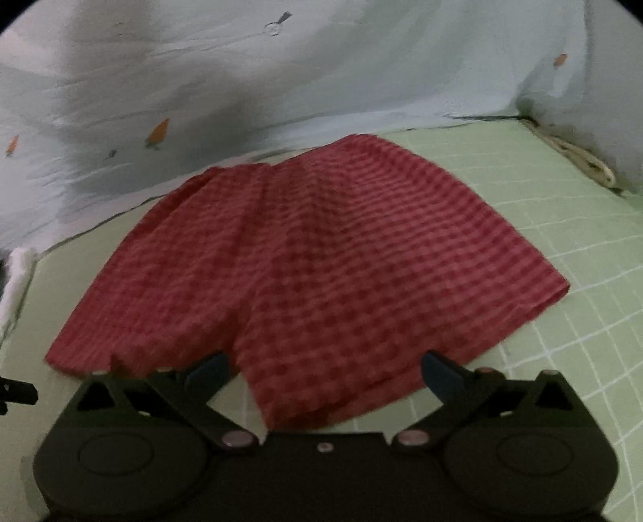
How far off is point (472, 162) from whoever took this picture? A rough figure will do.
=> 39 cm
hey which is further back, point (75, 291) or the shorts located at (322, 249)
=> point (75, 291)
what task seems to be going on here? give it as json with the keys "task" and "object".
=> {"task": "handling or folding clothing", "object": "red checked shorts"}
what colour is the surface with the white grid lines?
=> it's pale green.
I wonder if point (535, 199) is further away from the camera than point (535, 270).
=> yes
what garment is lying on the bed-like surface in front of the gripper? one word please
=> shorts
